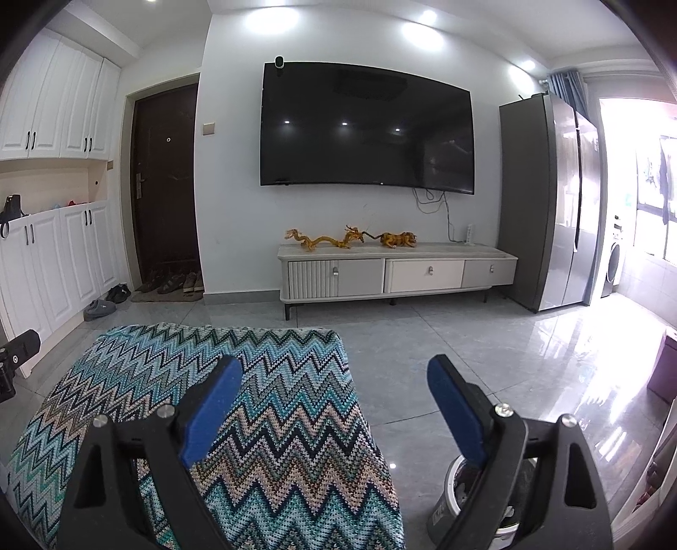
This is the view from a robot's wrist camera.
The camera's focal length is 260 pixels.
the point at (273, 444) distance from viewpoint	0.27 m.
which nearer the point at (189, 159) or the point at (420, 136)	The point at (420, 136).
the point at (463, 389) ↔ the point at (144, 165) distance	2.84 m.
the point at (273, 444) ↔ the point at (189, 159) distance	2.44 m.
the point at (202, 306) to the point at (420, 136) dist	1.98 m.
camera-to-point at (463, 389) distance	0.09 m.
